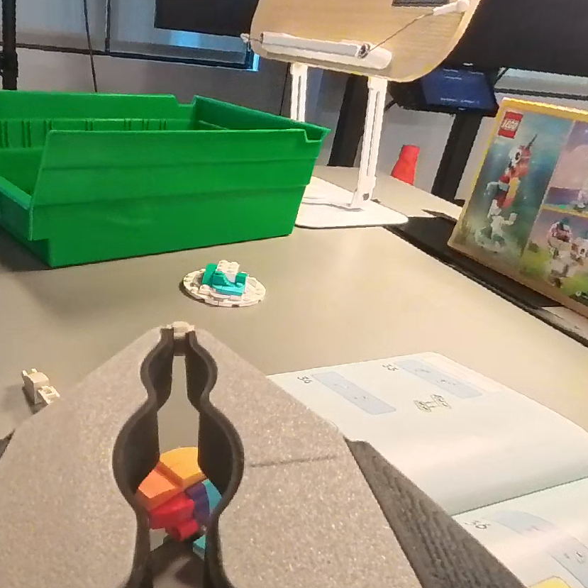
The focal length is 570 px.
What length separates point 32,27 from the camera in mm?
2614

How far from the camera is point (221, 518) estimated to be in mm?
77

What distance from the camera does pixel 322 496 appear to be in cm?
8.3

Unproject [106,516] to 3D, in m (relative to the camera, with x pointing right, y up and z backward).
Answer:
(-0.027, -0.032, -0.074)

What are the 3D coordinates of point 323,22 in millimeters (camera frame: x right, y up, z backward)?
(18, 288, -703)

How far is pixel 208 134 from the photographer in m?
0.474

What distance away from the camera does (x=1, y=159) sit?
0.544 m

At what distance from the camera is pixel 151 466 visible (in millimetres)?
104

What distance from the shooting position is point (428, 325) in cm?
45.7

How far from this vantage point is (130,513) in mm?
75

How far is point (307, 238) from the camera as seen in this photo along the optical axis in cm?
60.8
